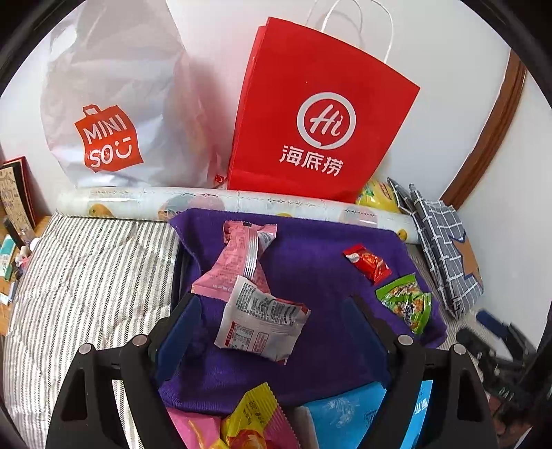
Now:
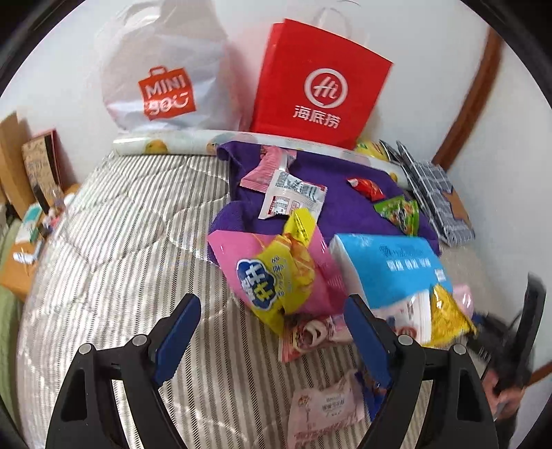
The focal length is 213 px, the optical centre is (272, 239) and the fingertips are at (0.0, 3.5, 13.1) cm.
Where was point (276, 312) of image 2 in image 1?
out of view
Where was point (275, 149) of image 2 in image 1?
[239, 237]
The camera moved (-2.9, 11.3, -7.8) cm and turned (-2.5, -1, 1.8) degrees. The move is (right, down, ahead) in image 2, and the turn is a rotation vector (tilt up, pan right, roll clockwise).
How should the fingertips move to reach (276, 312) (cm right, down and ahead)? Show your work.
Match in image 1: out of view, so can't triangulate
Depth by eye ≈ 14.4 cm
Right of the camera ≈ 0.3 cm
Down from the camera ≈ 5.1 cm
From the fingertips = (right, down, depth) - fingertips = (0.3, 5.1, 14.4) - (0.0, 3.5, 13.1) = (0.3, 1.6, 1.3) cm
Would the fingertips close on that exact spot? no
